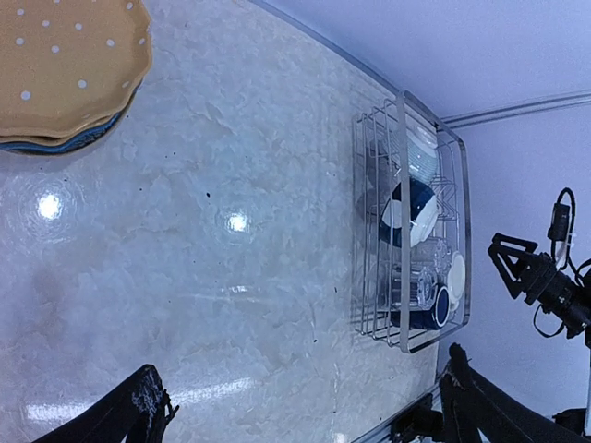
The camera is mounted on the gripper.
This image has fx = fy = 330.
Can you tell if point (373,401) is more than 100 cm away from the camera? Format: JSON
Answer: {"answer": false}
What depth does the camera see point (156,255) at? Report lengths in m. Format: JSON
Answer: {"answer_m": 0.302}
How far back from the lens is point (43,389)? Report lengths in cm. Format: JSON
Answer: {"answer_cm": 20.4}
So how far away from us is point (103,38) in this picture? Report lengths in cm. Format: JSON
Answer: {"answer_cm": 21.4}
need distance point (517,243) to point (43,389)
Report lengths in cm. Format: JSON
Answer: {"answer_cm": 64.0}
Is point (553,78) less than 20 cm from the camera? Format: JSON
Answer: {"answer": false}
